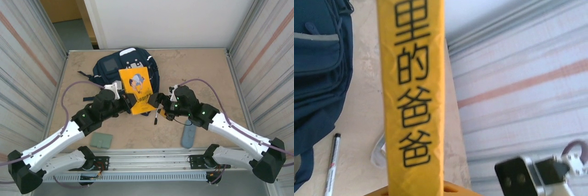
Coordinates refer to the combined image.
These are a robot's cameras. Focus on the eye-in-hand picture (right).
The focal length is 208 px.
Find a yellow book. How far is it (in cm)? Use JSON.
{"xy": [413, 95], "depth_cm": 4.8}
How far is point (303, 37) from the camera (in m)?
0.266
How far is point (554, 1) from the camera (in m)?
0.679
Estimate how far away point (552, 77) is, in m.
0.650
